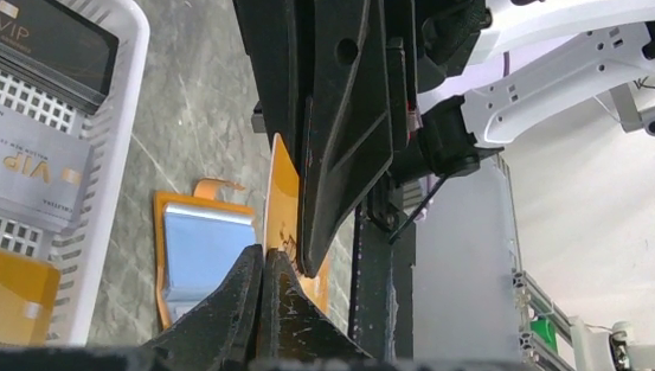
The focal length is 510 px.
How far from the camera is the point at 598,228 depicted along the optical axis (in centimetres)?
182.1

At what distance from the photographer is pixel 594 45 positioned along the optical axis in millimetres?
471

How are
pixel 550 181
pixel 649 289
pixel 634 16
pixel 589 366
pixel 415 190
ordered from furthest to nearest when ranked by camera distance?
pixel 649 289, pixel 550 181, pixel 589 366, pixel 415 190, pixel 634 16

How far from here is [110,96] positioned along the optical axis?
1.144 ft

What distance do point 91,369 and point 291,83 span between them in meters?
0.166

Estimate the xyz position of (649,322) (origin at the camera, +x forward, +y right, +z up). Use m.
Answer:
(2.347, 1.422, -0.611)

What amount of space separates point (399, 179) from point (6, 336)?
50.1 cm

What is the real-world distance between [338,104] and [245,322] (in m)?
0.113

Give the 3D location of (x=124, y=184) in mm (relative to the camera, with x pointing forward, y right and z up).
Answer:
(361, -148, 1)

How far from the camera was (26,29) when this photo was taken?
0.316 meters

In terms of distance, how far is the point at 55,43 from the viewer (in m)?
0.330

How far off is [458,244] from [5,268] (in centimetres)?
69.2

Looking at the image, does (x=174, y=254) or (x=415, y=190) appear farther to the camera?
(x=415, y=190)

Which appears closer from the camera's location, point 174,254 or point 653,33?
point 174,254

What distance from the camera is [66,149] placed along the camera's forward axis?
12.12 inches

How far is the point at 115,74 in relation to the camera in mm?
357

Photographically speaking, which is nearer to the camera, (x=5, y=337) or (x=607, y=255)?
(x=5, y=337)

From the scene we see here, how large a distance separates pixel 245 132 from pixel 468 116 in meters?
0.256

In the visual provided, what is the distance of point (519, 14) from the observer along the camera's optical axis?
0.331 metres

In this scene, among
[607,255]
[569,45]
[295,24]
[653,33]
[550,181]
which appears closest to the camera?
[295,24]

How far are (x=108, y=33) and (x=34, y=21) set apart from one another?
2.15 inches

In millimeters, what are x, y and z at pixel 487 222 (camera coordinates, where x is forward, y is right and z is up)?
(986, 298, -70)

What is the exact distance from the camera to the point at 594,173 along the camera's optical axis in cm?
153.5
